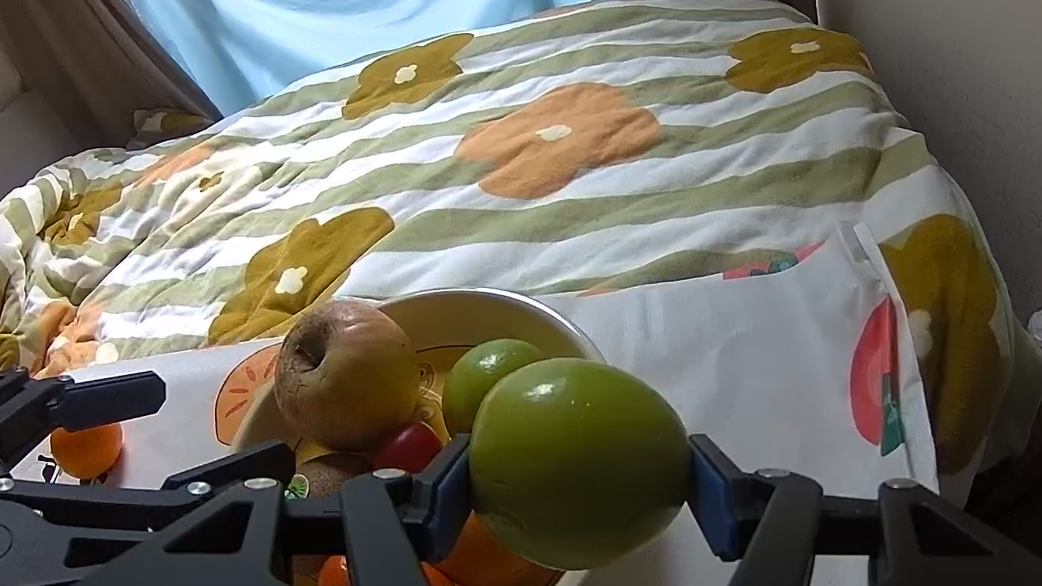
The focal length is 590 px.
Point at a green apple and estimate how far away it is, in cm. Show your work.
Location: (488, 361)
Edges: (443, 416), (519, 340)
Size in pixels = √((519 − 443)² + (416 − 340)²) = 107 px
True size ≈ 4.7 cm
Depth = focal length × true size / size in pixels = 590 × 4.7 / 107 = 25.9 cm
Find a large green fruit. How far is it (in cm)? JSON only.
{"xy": [579, 461], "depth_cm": 11.3}
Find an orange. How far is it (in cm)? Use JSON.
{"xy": [88, 454], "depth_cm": 29.2}
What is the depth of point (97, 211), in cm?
102.7
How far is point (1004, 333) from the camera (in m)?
0.46
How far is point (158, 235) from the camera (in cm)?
94.8
